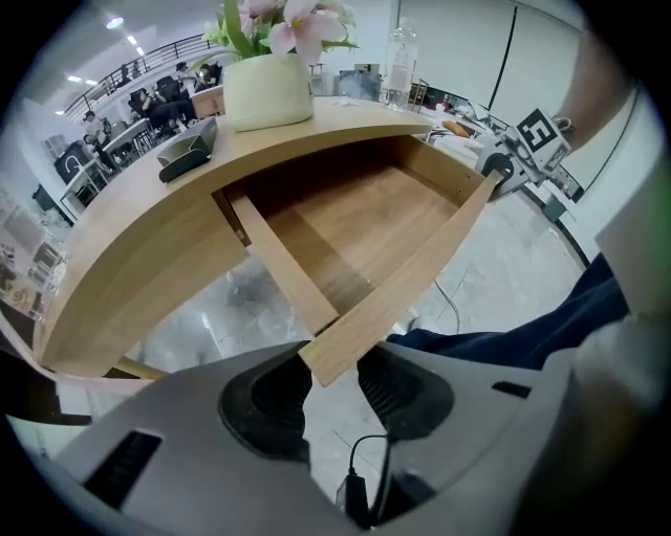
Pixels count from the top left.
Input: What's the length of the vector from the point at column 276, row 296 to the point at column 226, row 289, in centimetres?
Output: 20.6 centimetres.
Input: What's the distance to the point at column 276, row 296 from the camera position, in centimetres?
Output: 52.0 centimetres.
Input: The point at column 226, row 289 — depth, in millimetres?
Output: 528 millimetres.
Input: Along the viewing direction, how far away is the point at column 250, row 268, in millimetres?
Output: 580 millimetres.
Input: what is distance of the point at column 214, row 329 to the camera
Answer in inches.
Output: 17.7 inches.
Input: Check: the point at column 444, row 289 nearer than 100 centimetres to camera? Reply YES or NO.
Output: YES.
